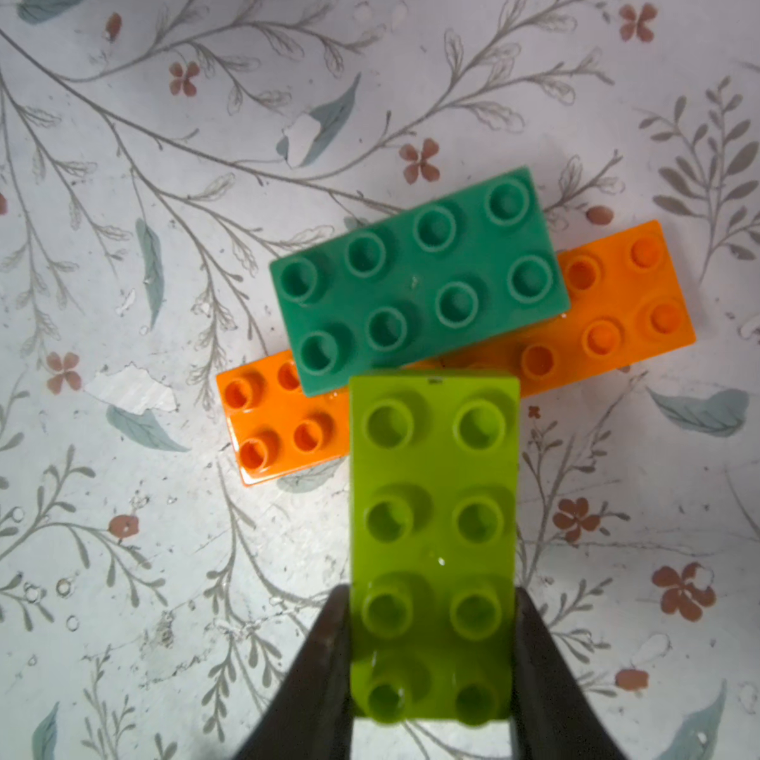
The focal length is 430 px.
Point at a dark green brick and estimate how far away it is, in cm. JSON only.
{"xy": [420, 276], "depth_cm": 10.3}
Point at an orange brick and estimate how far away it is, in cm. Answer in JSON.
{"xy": [616, 315], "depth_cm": 11.3}
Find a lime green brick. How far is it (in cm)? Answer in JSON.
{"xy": [432, 501], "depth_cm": 8.2}
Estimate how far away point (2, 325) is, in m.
0.152
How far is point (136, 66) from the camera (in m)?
0.148
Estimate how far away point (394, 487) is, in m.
0.082
